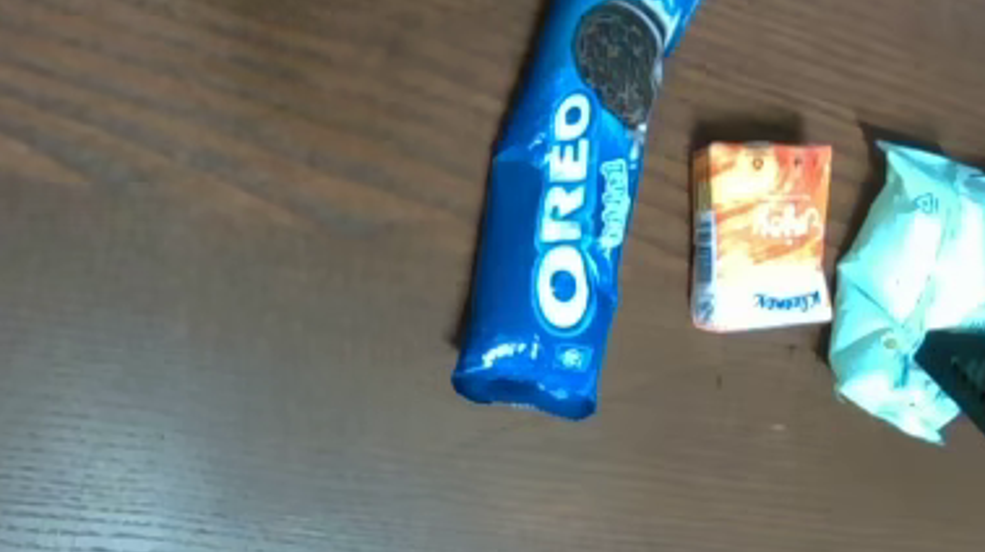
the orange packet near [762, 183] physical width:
5 cm
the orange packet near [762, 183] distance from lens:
33 cm
